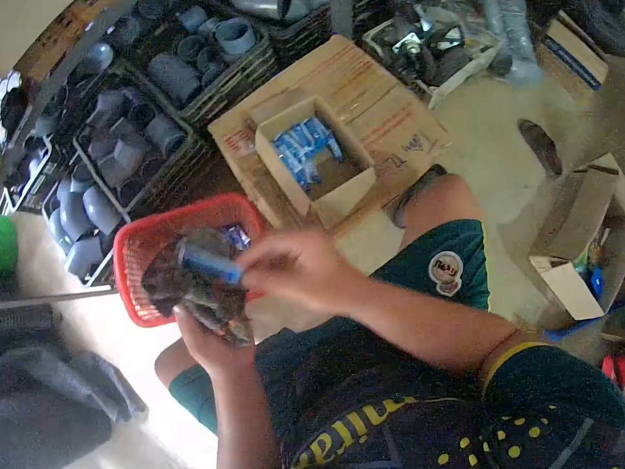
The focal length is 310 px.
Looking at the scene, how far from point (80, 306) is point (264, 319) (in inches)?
34.10

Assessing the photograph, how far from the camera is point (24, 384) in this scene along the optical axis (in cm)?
83.5

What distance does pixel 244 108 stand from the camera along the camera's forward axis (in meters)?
0.77

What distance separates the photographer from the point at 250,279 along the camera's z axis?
1.053 feet

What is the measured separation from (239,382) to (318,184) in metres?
0.54

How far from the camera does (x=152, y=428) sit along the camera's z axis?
3.565ft

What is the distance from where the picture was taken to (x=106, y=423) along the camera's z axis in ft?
3.26

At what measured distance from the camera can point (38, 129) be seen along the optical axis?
839mm

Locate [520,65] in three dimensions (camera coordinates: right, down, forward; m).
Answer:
(0.919, -0.753, 0.991)

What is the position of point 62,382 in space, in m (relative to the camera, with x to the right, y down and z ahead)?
(-1.101, 0.641, 0.932)

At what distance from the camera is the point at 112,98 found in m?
0.81

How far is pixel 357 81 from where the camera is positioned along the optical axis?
77.1 centimetres

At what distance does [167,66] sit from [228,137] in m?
0.36

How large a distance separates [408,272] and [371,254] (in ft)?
1.63

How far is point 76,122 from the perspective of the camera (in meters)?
0.84

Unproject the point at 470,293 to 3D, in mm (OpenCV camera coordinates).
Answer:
(259, 90, 456)
